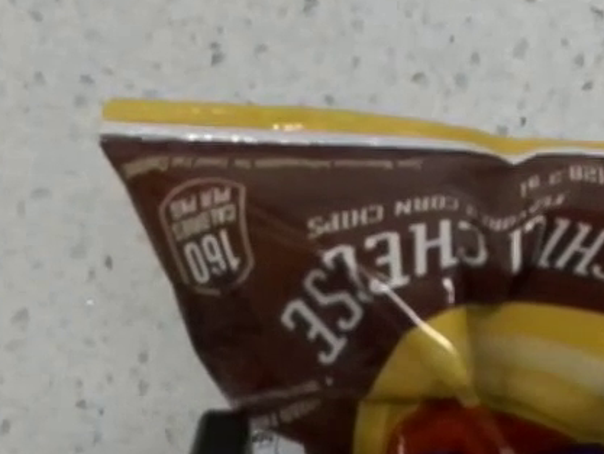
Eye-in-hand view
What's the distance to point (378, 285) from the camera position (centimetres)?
16.1 cm
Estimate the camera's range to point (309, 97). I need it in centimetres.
21.1 cm
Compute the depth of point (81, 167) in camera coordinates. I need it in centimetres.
21.4 cm
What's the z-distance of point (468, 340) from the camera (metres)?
0.164 m
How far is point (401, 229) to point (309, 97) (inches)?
2.1 in
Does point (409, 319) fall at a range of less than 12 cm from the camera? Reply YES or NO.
NO
